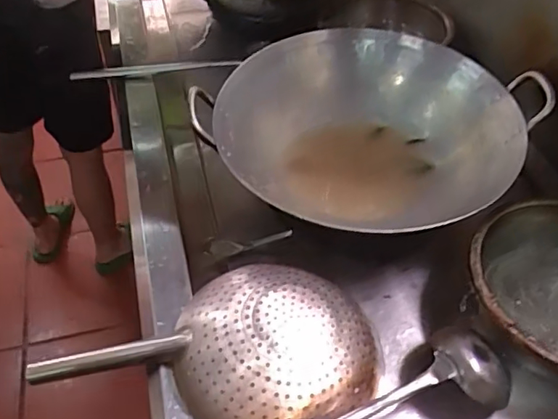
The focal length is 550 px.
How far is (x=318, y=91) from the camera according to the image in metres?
1.058

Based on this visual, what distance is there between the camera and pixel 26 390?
158.6 cm

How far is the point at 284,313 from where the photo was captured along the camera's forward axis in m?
0.726

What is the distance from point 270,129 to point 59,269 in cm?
111.7

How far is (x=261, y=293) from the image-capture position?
743 millimetres

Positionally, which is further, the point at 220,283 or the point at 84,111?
the point at 84,111

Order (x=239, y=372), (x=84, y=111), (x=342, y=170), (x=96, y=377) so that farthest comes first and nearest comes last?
(x=96, y=377) > (x=84, y=111) > (x=342, y=170) > (x=239, y=372)

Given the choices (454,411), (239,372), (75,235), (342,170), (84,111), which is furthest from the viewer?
(75,235)

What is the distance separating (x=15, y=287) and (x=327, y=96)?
1.223 meters

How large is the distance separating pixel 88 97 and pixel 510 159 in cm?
86.8

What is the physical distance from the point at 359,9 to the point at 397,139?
0.414 metres

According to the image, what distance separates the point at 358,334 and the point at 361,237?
242mm

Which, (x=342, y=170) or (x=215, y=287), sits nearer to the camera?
(x=215, y=287)

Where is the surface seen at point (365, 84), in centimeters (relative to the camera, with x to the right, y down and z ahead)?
(16.7, -24.1, 106.1)

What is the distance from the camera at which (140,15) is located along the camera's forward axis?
1311mm

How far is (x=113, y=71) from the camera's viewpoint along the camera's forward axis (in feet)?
3.749

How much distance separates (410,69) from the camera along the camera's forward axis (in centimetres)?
105.8

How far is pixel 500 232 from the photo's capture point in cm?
84.6

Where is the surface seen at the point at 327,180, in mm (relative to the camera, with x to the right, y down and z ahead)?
(87, -52, 984)

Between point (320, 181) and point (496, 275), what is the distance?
331 mm

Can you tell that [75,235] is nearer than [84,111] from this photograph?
No

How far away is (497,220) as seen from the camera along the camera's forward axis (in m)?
0.846

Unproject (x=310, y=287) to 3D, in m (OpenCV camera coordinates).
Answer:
(0.045, 0.109, 0.766)
